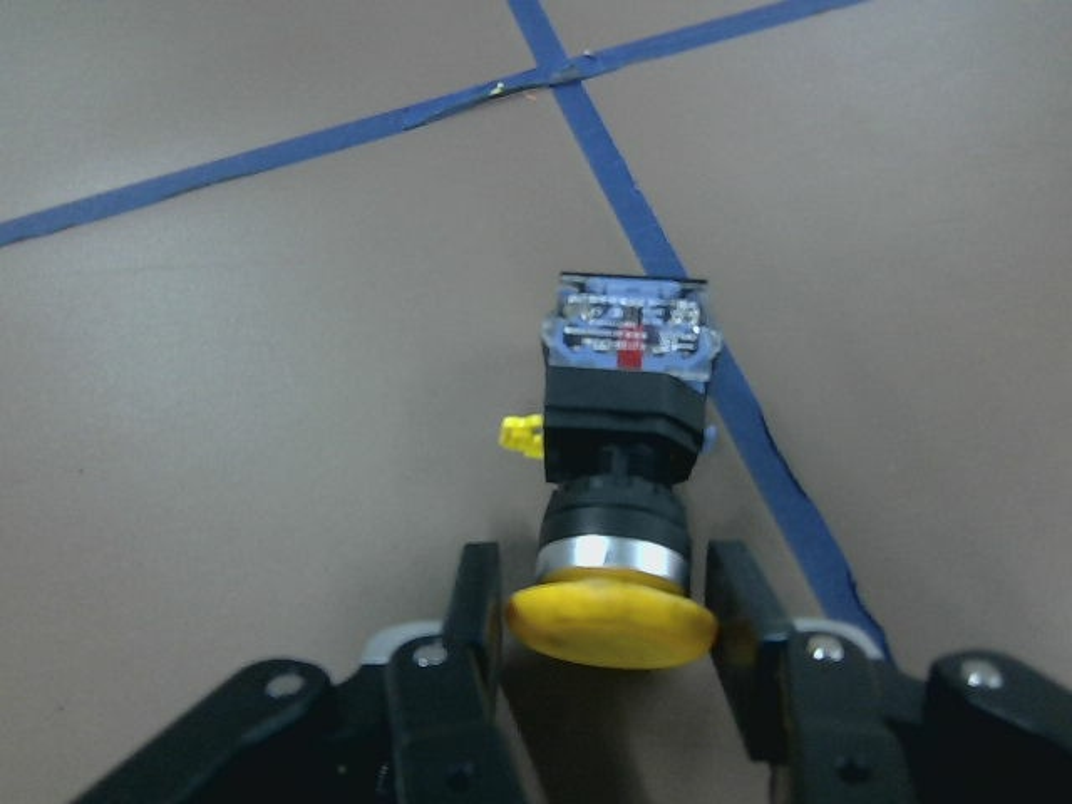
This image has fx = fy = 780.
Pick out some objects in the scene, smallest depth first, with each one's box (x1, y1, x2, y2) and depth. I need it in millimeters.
blue tape: [509, 0, 889, 657]; 168 mm
blue tape: [0, 0, 864, 248]; 240 mm

